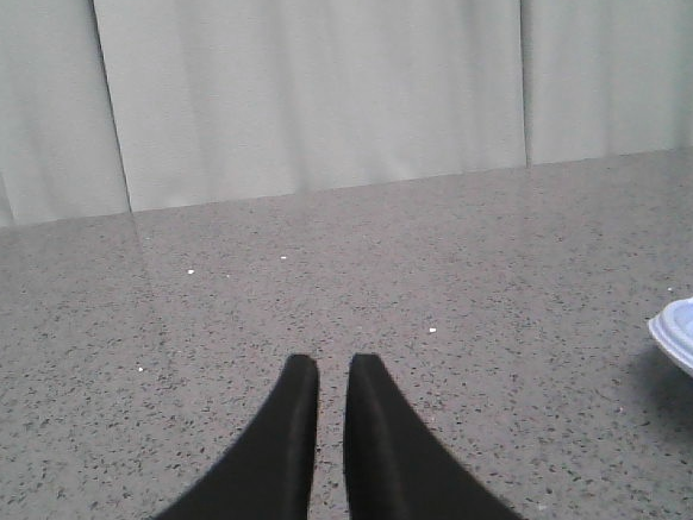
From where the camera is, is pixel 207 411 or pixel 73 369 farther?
pixel 73 369

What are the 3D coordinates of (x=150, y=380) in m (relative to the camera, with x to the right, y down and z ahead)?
(-0.105, 0.064, 0.317)

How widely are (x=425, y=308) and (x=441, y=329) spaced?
0.03 metres

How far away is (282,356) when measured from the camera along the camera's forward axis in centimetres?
32.8

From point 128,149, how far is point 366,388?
559 mm

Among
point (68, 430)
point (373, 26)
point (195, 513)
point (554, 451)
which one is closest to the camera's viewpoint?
point (195, 513)

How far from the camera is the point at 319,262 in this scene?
44.7cm

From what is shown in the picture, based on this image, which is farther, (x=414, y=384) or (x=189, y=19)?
(x=189, y=19)

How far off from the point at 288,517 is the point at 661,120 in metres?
0.73

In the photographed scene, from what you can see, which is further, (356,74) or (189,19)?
(356,74)

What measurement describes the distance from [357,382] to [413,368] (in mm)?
213

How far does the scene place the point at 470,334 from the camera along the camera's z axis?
13.10 inches

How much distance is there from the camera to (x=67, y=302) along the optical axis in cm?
41.8

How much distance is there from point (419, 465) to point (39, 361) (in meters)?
0.33

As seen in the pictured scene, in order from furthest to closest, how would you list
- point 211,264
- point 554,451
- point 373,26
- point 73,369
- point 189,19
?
1. point 373,26
2. point 189,19
3. point 211,264
4. point 73,369
5. point 554,451

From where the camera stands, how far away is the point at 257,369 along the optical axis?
31.9cm

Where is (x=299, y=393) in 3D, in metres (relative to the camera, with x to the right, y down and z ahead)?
(-0.008, 0.021, 0.095)

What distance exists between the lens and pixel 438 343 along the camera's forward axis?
1.075ft

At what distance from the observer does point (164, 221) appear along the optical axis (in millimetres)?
573

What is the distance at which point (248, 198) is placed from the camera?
2.063 feet

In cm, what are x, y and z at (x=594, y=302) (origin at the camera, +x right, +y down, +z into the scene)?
(14.7, 2.5, 35.5)

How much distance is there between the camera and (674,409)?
26.3cm

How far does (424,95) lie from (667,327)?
42.0cm
